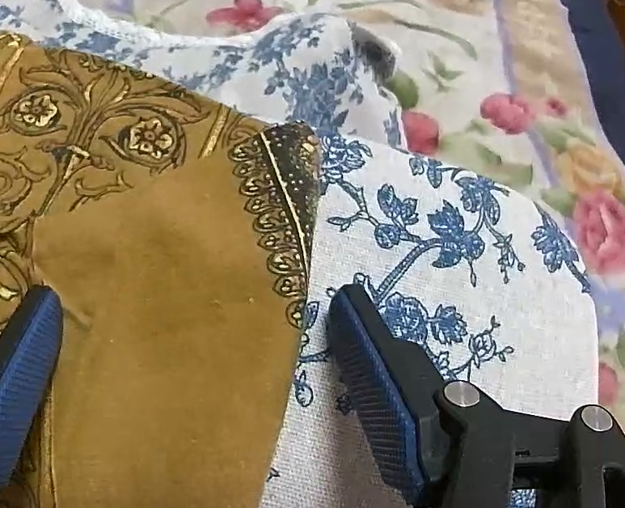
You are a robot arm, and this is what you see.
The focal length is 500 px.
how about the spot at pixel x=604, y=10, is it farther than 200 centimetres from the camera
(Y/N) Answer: N.
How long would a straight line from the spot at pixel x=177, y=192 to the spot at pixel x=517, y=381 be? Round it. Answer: 11 centimetres.
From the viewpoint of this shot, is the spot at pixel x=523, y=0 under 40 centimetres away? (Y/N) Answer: N.
